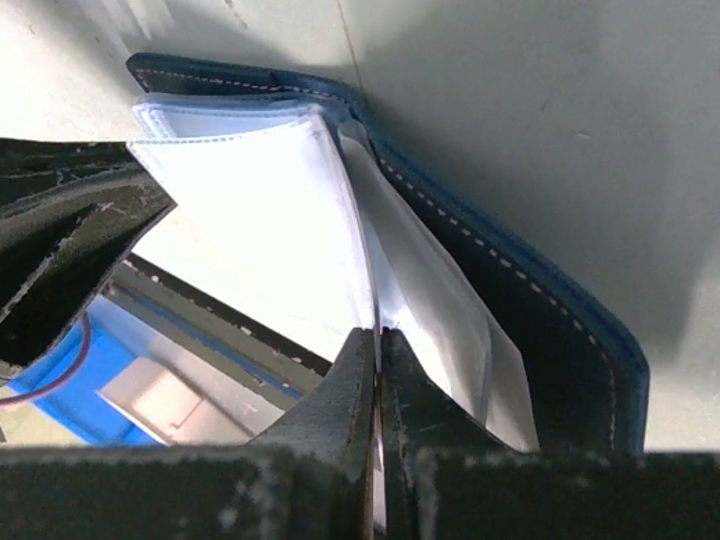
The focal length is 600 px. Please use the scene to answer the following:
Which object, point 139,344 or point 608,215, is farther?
point 139,344

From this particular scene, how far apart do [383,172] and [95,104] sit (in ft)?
0.431

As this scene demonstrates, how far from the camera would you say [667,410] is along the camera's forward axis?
141mm

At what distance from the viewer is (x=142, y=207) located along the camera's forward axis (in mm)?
180

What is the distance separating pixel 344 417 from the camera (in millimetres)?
88

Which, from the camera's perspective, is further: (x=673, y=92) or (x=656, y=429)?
(x=656, y=429)

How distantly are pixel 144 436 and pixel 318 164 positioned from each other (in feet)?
2.151

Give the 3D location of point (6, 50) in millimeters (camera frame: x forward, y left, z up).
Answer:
(220, 129, 80)

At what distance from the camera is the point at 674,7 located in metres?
0.071

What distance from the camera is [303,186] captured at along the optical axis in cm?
14.8

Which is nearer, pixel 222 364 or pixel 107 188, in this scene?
pixel 107 188

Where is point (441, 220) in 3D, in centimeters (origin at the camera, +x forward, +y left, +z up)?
(12.9, -1.8, 1.1)

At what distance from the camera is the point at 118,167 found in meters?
0.166

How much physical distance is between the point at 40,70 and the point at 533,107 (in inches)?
7.49

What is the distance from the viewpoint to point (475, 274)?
0.135 m

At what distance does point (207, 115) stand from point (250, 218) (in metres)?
0.035

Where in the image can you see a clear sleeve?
(261,238)

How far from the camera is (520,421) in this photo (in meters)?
0.151
